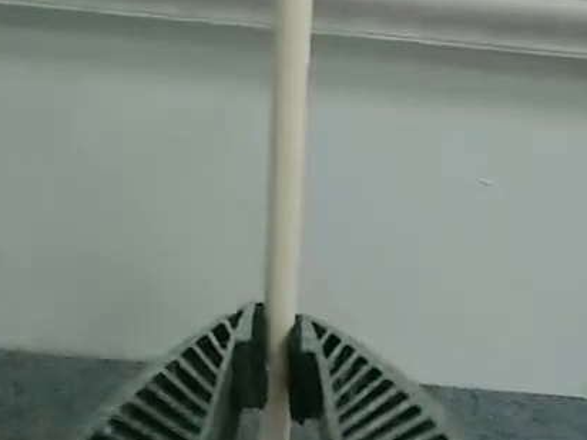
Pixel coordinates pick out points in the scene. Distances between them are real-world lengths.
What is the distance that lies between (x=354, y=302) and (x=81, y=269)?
7.47 inches

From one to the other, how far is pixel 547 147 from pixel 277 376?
29.8 centimetres

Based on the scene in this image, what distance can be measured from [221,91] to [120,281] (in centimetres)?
16.1

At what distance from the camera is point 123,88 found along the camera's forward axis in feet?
1.251

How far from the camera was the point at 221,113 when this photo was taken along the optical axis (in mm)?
390

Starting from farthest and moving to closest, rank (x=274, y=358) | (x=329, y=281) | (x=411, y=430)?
1. (x=329, y=281)
2. (x=274, y=358)
3. (x=411, y=430)

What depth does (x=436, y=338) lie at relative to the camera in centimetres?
45.7

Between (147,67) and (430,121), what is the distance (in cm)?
16.8

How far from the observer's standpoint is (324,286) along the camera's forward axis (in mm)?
444

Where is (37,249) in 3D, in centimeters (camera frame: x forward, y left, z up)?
(44.8, 17.5, -2.0)

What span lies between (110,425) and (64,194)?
35.7 cm

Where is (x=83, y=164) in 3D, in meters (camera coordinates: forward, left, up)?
(0.414, 0.134, 0.035)

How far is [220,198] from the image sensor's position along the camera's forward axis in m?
0.420

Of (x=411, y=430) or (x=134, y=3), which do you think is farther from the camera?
(x=134, y=3)

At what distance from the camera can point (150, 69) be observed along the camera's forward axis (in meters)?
0.372

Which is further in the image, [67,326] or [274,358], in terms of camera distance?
[67,326]

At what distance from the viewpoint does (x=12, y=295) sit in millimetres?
468

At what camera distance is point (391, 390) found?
0.337 ft

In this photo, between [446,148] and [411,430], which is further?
[446,148]

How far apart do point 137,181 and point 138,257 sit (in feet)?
0.189

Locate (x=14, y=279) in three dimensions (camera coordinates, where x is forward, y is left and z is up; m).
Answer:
(0.461, 0.195, -0.042)

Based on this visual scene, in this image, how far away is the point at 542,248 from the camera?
0.416 m

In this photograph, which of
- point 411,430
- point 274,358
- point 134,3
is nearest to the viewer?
point 411,430
